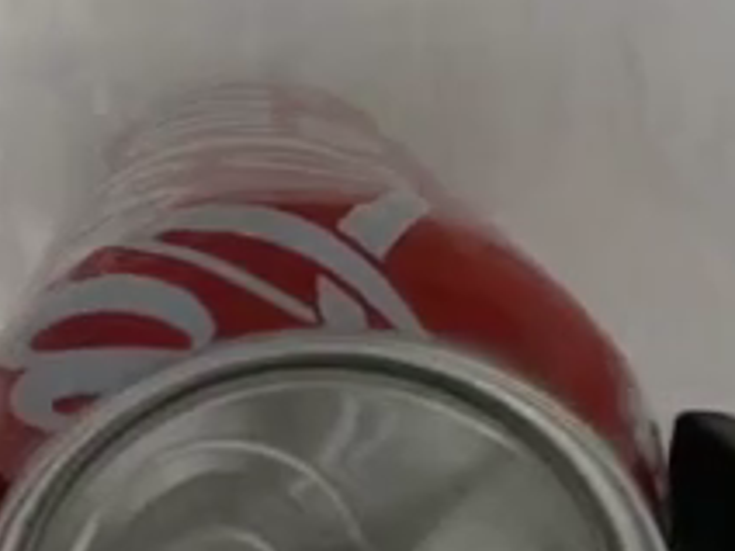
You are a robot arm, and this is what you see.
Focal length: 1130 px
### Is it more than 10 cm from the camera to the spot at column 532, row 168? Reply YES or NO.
YES

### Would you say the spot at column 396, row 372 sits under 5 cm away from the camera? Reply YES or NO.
NO

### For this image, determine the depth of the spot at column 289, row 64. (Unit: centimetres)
19.5 cm

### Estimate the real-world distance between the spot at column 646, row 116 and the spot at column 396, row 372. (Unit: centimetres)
13.5 cm

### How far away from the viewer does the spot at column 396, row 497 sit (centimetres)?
8.7 cm

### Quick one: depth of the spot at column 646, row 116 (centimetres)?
20.7 cm

